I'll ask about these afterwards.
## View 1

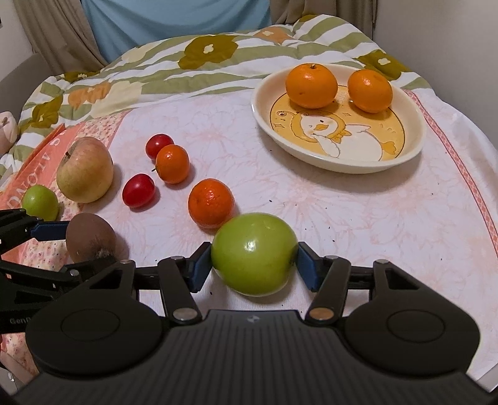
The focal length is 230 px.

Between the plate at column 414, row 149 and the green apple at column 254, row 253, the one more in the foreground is the green apple.
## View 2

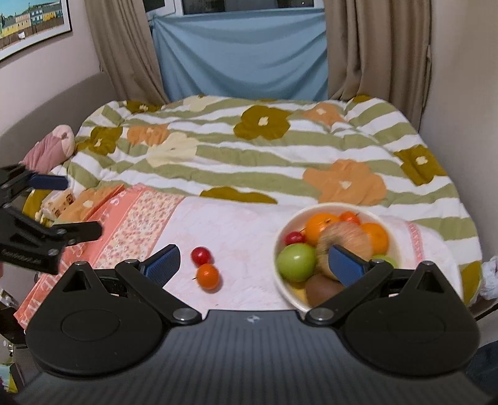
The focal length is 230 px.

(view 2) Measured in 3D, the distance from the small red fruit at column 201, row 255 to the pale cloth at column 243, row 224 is 9.8 cm.
